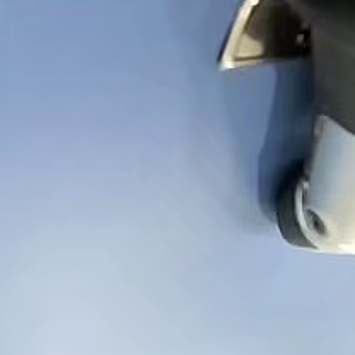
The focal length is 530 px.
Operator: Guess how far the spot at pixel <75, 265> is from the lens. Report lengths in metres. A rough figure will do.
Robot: The camera sees the spot at pixel <75, 265> at a depth of 0.09m.
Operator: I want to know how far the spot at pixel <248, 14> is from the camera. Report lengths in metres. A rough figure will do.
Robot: The picture puts the spot at pixel <248, 14> at a depth of 0.07m.
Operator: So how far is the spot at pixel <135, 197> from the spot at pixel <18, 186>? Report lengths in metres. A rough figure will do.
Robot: The real-world distance between the spot at pixel <135, 197> and the spot at pixel <18, 186> is approximately 0.02m.
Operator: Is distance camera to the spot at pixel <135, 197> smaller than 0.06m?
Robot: No.
